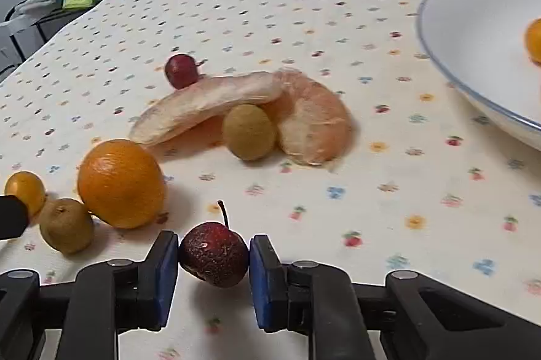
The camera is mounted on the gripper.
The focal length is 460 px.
Would the big orange at (119, 181) make it through a 17 millimetres-wide passage? Answer yes or no. no
How far is the red cherry-like fruit at (181, 67) to the white plate at (474, 39)? Roughly is fine. The 3D distance between the red cherry-like fruit at (181, 67) and the white plate at (474, 39) comes to 182 millimetres.
Tell me how far into the scene the big orange at (119, 181) sits, measured from the camera. Roughly is fine. From the viewpoint of this photo, the big orange at (119, 181) is 190 millimetres away.
Which of the white plate and the red cherry-like fruit at (181, 67) is at the front, depth-wise? Between the white plate and the red cherry-like fruit at (181, 67), the lens is nearest to the white plate.
